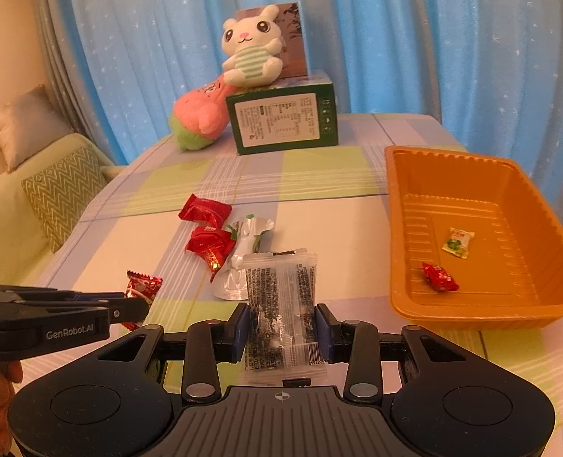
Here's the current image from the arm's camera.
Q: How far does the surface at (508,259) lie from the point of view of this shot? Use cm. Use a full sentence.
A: The surface at (508,259) has a depth from the camera of 25.2cm.
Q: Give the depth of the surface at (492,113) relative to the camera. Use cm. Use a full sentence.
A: Along the camera's viewing axis, the surface at (492,113) is 57.9cm out.
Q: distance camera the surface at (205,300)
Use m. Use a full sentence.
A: The surface at (205,300) has a depth from the camera of 0.283m.
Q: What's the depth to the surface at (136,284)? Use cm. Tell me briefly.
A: The surface at (136,284) sits 20.4cm from the camera.
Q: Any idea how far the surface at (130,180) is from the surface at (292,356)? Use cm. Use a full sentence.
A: A straight line from the surface at (130,180) to the surface at (292,356) would be 59.1cm long.
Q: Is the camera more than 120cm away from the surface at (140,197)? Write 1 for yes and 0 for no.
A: 0
